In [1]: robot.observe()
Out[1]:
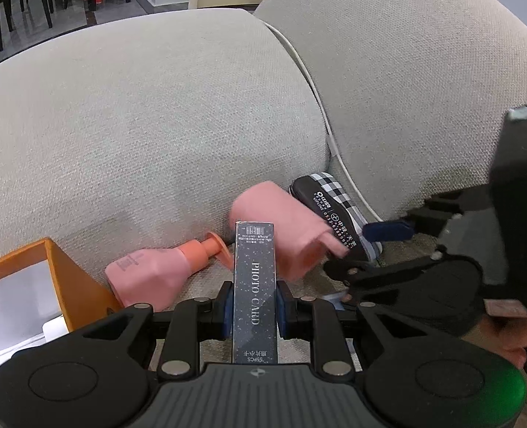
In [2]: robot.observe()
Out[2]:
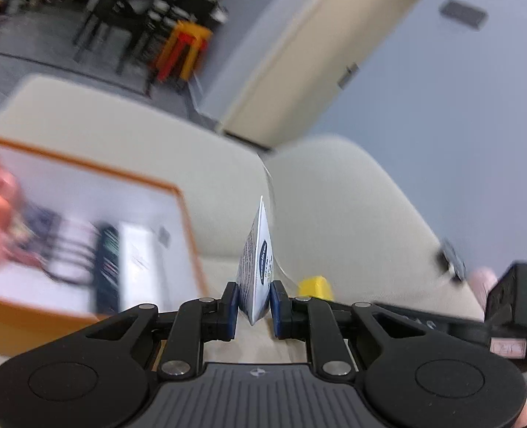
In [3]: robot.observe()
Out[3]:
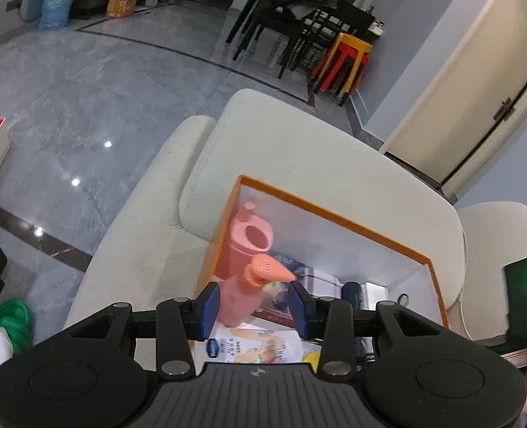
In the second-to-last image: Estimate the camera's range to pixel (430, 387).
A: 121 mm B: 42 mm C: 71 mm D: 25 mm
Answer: B
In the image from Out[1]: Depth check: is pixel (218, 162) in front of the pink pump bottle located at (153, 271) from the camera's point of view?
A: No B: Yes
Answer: A
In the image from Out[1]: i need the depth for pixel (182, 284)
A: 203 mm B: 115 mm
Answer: A
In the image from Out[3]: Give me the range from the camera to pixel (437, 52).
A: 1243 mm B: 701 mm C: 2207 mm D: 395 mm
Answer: A
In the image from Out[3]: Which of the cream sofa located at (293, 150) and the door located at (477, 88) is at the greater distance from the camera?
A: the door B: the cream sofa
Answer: A
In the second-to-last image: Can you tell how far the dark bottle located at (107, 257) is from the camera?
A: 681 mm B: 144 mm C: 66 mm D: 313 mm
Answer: D
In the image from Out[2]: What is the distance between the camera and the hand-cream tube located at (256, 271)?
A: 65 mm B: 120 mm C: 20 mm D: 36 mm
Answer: B
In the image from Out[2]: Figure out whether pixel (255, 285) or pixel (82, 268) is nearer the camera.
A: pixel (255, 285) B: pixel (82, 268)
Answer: A
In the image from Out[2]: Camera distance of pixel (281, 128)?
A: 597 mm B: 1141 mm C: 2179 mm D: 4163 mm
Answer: C
